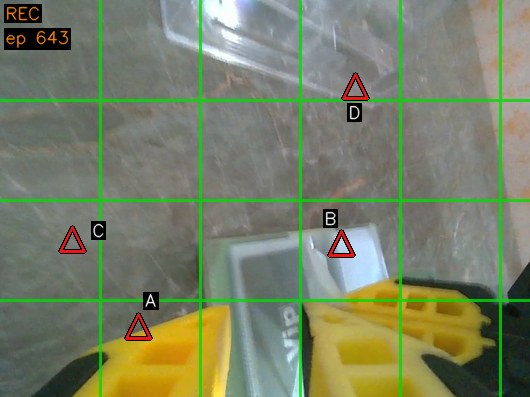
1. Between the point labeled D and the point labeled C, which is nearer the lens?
the point labeled C
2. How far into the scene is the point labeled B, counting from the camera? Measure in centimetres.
approximately 21.2 centimetres
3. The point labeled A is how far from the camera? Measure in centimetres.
approximately 12.4 centimetres
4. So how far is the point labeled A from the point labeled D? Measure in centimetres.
approximately 23.9 centimetres
